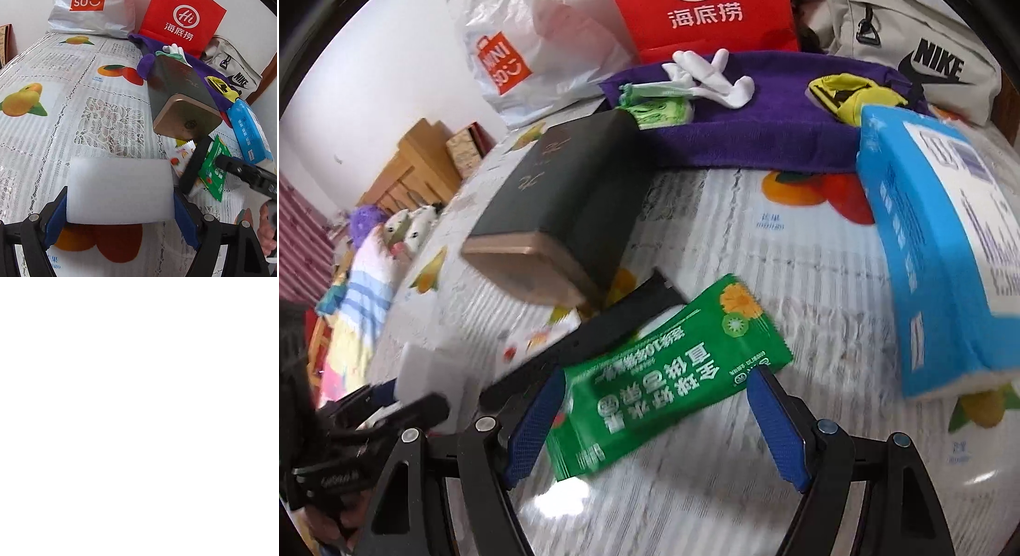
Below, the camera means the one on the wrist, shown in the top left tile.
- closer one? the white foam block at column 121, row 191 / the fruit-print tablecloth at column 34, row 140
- the white foam block
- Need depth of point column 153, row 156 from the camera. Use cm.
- 16.1 centimetres
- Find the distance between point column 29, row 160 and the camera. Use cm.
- 10.6 centimetres
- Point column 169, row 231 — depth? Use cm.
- 11.8 centimetres
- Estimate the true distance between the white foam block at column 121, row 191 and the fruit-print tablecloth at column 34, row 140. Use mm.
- 103 millimetres
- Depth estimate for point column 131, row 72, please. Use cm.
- 24.7 centimetres
